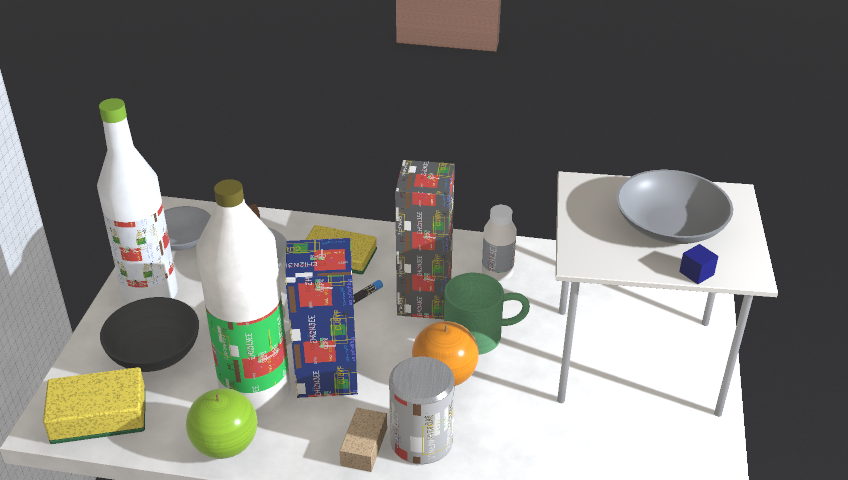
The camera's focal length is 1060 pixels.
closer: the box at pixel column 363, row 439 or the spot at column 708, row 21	box at pixel column 363, row 439
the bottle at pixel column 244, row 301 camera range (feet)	3.9
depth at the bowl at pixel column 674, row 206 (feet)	4.1
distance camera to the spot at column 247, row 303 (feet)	3.9
